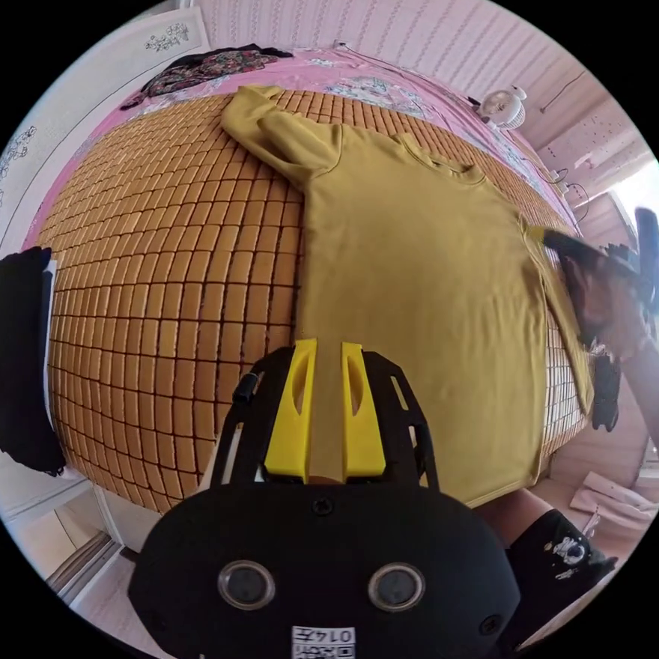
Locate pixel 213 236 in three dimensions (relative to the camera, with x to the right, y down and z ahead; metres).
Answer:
(-0.135, -0.111, 0.214)

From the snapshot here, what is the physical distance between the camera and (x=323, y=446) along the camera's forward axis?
185 millimetres

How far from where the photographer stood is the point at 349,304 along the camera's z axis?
220mm

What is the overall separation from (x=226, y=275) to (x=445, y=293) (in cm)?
26.0

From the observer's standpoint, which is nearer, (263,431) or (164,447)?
(263,431)

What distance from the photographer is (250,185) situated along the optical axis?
236 mm

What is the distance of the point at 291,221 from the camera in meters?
0.233

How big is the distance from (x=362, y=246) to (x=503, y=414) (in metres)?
0.309

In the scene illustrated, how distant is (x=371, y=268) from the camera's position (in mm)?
234

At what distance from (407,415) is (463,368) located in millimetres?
203

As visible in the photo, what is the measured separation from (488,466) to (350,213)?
1.316 ft

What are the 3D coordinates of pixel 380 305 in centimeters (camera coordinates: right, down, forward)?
(5.5, -2.7, 22.5)

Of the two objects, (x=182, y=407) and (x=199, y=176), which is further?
(x=199, y=176)

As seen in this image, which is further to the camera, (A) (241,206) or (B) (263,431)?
(A) (241,206)

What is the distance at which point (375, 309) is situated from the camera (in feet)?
0.733

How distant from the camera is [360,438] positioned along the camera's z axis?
0.068 m

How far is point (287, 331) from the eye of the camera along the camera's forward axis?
8.13 inches
